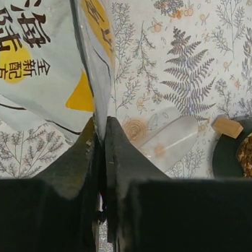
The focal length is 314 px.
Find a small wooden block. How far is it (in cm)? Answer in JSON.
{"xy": [227, 127], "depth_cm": 47.3}
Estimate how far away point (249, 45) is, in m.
0.512
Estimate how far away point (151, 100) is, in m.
0.454
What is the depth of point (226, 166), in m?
0.471
